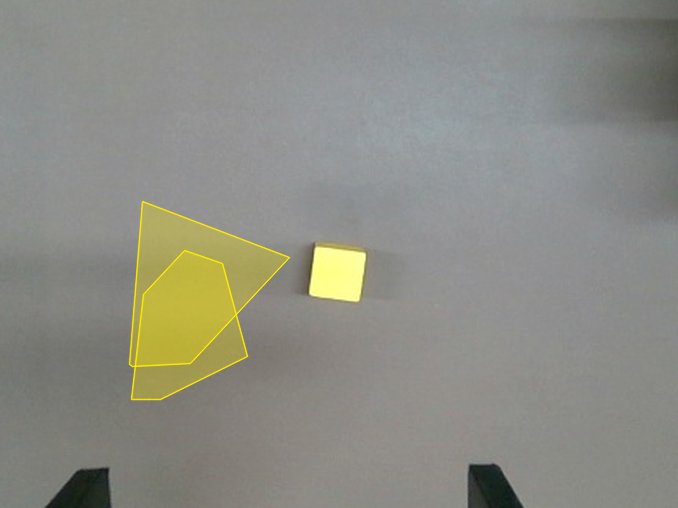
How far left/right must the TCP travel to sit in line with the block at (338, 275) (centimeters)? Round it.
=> 2 cm right
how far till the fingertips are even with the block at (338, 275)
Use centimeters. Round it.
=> 43 cm
